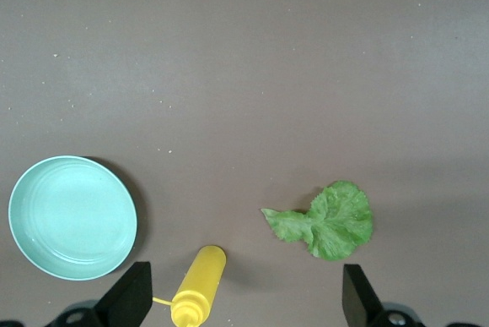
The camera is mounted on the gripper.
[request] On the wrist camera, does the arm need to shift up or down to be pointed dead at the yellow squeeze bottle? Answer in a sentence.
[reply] The answer is down.
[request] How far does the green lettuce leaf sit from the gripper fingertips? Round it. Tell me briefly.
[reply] About 36 centimeters straight-line.
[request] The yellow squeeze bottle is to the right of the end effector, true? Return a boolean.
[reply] False
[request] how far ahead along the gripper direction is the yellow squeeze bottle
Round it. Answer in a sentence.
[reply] The yellow squeeze bottle is 20 centimeters ahead.
